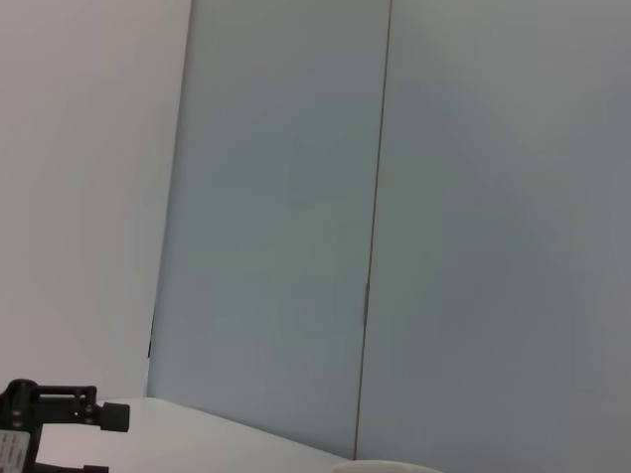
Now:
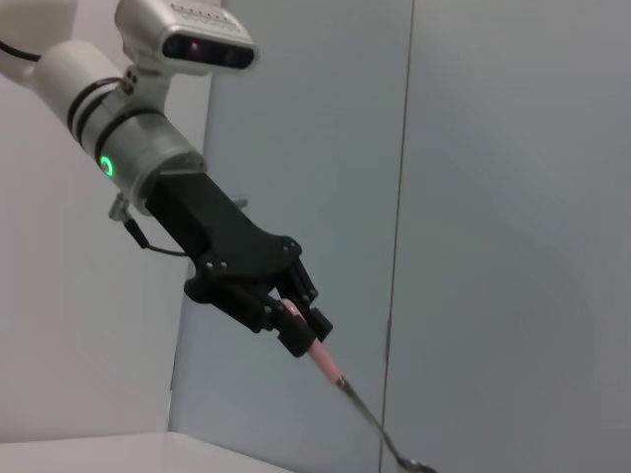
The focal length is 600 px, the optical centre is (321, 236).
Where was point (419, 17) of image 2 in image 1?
out of view
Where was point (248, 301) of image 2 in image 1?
moved
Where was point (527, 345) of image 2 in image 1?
[503, 303]
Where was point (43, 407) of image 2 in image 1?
[17, 375]
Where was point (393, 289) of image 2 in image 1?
[370, 251]
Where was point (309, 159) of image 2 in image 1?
[285, 120]
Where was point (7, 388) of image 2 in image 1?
out of view
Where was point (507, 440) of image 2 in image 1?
[483, 397]
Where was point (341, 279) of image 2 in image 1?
[319, 242]
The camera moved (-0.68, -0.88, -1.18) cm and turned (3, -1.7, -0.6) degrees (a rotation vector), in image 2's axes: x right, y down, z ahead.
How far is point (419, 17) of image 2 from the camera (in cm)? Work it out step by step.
Match in image 1: out of view, so can't triangulate
Depth by eye ~ 79.6 cm
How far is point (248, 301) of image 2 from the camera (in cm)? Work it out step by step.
Match in image 1: it moved, so can't triangulate
Depth by eye ~ 32.7 cm
